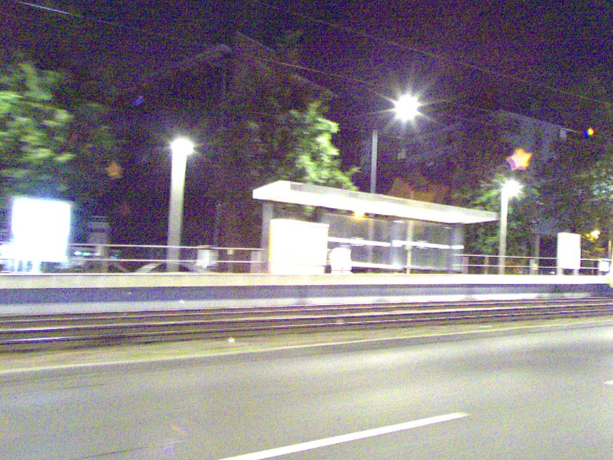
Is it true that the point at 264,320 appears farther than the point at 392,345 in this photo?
Yes

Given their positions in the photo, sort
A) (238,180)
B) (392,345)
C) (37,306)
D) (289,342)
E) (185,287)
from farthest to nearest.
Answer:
(238,180) → (185,287) → (37,306) → (392,345) → (289,342)

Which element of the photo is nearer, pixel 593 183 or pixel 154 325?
pixel 154 325

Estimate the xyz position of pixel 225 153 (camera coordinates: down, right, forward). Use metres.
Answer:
(-4.13, -4.63, 28.94)

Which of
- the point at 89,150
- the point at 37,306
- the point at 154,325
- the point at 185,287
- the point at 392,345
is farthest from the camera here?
the point at 89,150

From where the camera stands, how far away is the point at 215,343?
8155mm

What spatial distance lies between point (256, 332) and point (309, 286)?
830 cm

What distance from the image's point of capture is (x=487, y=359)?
7267 millimetres

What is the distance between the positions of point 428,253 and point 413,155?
29979mm

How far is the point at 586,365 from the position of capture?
714 cm

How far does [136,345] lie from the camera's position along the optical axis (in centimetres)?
795

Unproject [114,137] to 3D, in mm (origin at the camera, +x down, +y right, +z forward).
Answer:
(-4435, -9654, 25456)

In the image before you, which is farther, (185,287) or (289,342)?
(185,287)

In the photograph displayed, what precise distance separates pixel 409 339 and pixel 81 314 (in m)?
7.73

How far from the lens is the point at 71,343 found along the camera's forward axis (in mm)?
8492

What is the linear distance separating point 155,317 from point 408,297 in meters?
10.1

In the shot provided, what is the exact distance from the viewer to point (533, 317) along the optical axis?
43.0ft

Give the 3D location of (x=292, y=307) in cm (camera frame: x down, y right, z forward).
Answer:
(215, -42, 1454)

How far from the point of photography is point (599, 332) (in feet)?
34.1

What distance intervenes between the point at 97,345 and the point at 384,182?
2912 inches

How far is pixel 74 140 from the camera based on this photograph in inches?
1004

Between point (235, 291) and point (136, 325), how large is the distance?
6473 millimetres

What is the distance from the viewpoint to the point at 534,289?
963 inches
